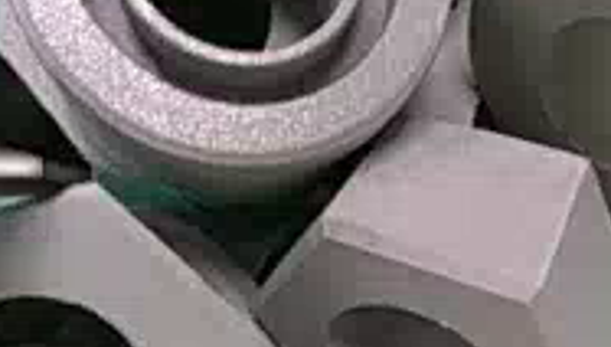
How far is the spot at [501, 188] away from the spot at [468, 273]?
A. 0.053 metres
B. 0.026 metres
B
How far is the spot at [331, 47] away from the spot at [347, 230]?
A. 0.018 metres
B. 0.043 metres
C. 0.028 metres
D. 0.012 metres
B
How far is the spot at [413, 243] away from the spot at [573, 8]?
A. 0.067 metres
B. 0.034 metres
C. 0.135 metres
A
I want to know how far the spot at [468, 273] is from the camera.
A. 0.147 metres
B. 0.103 metres
A
Need depth of the spot at [181, 227] from the camera.
A. 0.104 metres
B. 0.026 metres
C. 0.052 metres
D. 0.206 metres
D
From this vantage point, how far off is the spot at [331, 47]?
A. 0.345 metres
B. 0.168 metres
B
